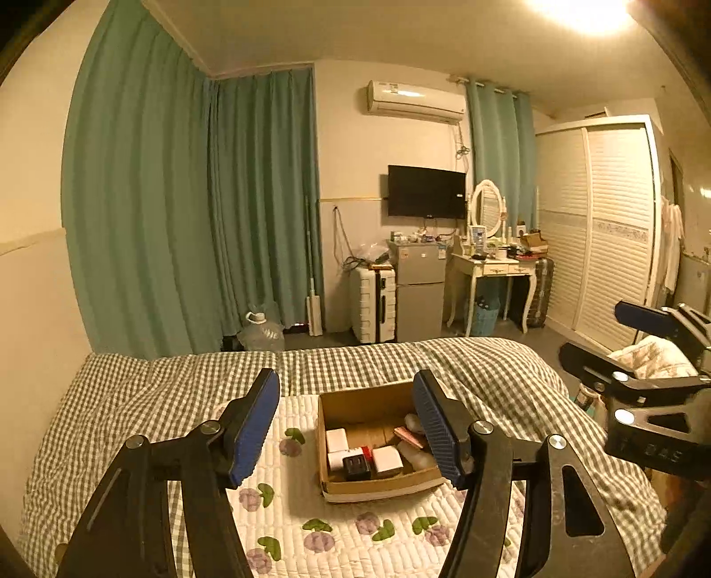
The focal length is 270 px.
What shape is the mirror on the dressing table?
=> The mirror is oval.
Compare the depth of the black adapter-looking block at (357, 467) and the spot at (251, 399); which is closer to the camera? Reply in plain English.
=> The spot at (251, 399) is closer.
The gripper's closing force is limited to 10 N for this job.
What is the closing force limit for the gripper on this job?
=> The closing force limit is 10 N.
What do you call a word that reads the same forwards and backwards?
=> A palindrome
Distance of the spot at (281, 106) from the lens? Reply in plain English.
=> Its depth is about 6.1 ft.
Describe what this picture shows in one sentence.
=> A gripper reaches toward an open cardboard box of small items on a bed with a checked cover, in a bedroom with green curtains, a fridge, a wall-mounted TV and a white wardrobe.
Which lies at the greater depth: the pink flat packet at (409, 436) or the spot at (475, 327)? Reply in plain English.
=> The spot at (475, 327) is deeper.
Range to the spot at (238, 310)? Reply in plain English.
=> Maybe 7.7 ft.
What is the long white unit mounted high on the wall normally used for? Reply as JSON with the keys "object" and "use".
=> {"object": "air conditioner", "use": "cooling or heating the air in a room"}
